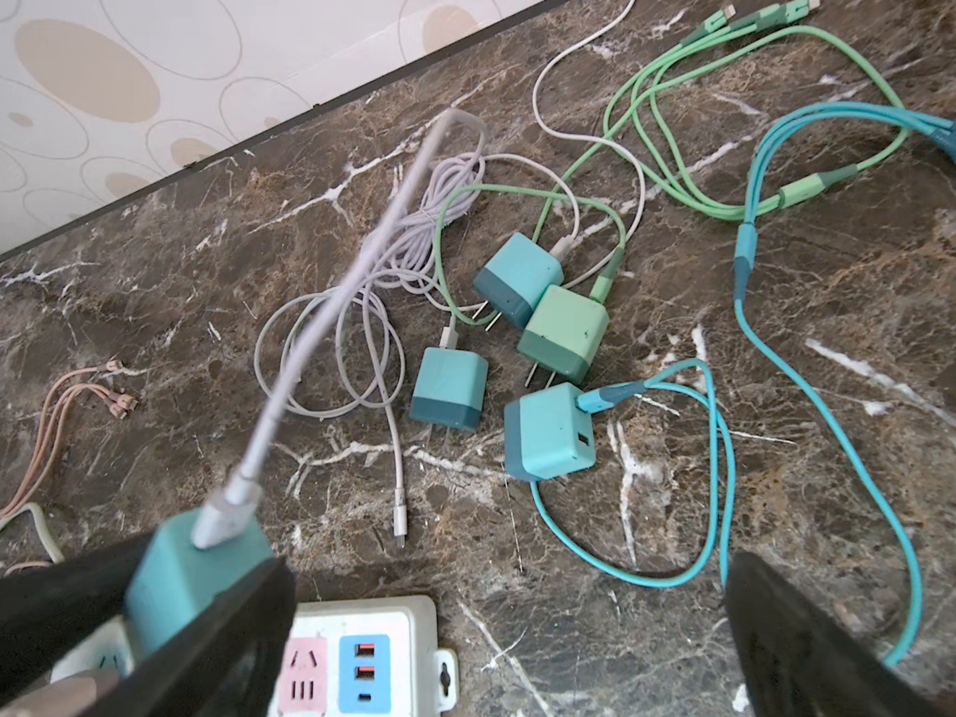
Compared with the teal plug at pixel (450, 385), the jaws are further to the right in the image.
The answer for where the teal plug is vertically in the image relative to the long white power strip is up.
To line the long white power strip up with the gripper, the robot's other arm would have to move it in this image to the right.
